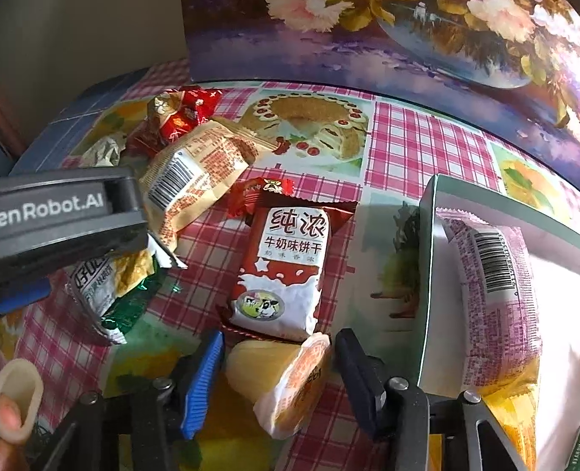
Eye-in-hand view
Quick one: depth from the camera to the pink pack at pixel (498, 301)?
8.9 centimetres
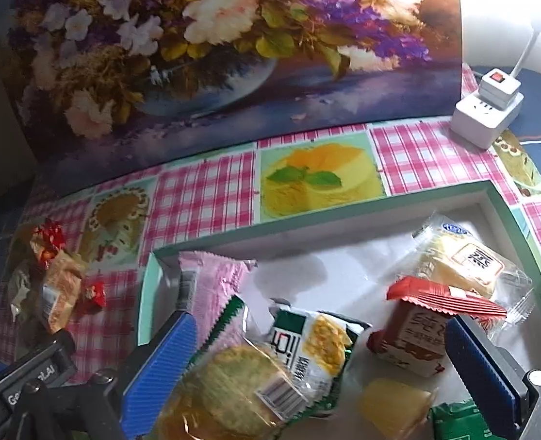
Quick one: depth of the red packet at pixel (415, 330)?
13.3 centimetres
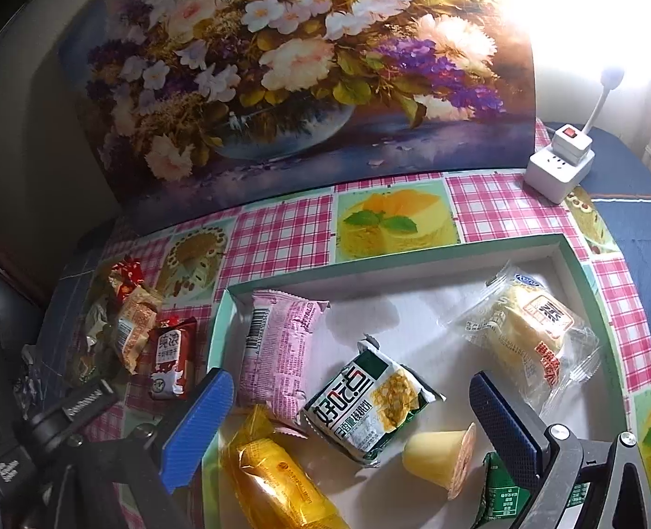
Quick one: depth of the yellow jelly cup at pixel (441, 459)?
11.2 centimetres
